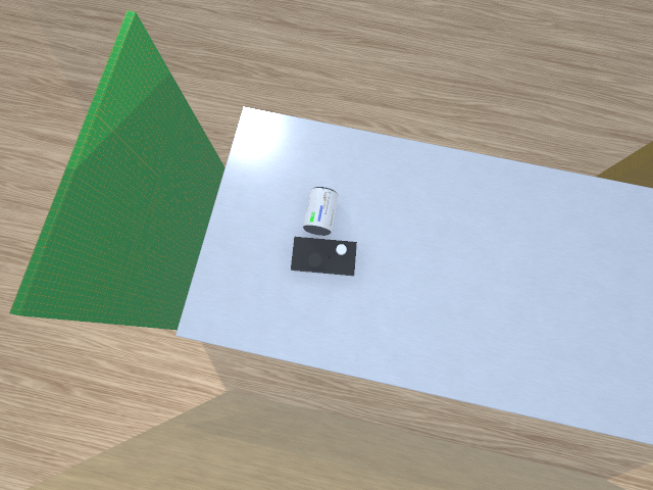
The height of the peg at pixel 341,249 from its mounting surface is 0.5 inches.
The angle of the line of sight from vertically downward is 13 deg.
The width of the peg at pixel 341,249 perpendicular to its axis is 1.0 inches.
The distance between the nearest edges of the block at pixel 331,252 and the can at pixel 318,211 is 0.5 inches.
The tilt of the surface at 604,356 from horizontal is 0 deg.
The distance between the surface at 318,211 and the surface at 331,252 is 4.3 inches.
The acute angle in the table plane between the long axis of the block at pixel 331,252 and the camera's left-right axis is 5 deg.
